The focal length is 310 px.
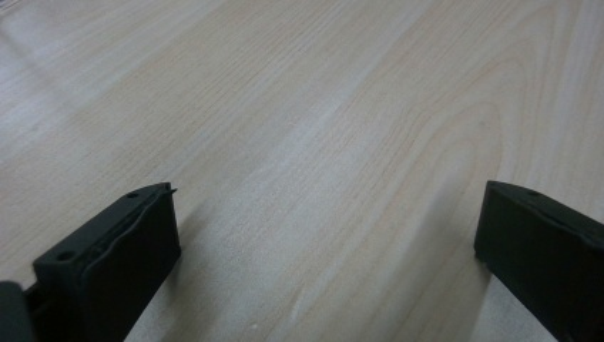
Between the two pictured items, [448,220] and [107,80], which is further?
[107,80]

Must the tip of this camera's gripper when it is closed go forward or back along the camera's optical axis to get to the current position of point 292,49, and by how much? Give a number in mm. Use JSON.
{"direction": "forward", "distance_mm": 28}

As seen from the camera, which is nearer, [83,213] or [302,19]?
[83,213]

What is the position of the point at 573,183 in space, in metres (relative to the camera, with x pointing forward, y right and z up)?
(0.112, 0.099, -0.004)

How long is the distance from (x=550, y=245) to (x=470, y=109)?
78 mm

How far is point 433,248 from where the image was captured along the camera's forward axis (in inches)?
3.99

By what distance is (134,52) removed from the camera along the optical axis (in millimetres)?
140

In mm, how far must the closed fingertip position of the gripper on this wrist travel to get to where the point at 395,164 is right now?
27

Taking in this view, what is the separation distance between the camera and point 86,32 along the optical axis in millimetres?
146

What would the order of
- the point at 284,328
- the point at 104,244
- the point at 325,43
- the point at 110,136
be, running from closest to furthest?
the point at 104,244 < the point at 284,328 < the point at 110,136 < the point at 325,43

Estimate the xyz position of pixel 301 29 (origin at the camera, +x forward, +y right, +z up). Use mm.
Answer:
(148, 0, 68)

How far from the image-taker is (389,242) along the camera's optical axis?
102 mm

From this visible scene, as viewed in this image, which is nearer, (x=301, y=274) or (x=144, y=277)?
(x=144, y=277)

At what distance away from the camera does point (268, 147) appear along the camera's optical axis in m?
0.118

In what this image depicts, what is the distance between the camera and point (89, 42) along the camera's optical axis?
0.469 feet

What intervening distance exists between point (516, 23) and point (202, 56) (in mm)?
152

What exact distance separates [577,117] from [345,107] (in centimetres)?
9.5

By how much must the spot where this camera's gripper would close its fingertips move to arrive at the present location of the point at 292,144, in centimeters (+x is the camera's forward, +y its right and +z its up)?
(0.5, -1.3, 1.8)

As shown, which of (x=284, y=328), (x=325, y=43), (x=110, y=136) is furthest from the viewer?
(x=325, y=43)

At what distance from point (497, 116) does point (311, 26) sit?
9.2 centimetres

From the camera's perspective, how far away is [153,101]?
0.419 ft

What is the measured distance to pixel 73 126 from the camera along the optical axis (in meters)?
0.122

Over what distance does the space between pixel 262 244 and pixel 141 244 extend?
4.1 centimetres

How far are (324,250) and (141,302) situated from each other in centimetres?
5.4

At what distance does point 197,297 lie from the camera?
0.309ft

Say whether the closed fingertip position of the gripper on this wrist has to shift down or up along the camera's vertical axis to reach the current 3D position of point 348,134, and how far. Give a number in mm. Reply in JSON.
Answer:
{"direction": "up", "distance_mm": 22}

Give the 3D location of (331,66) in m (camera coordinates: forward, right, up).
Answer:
(0.137, 0.013, 0.047)
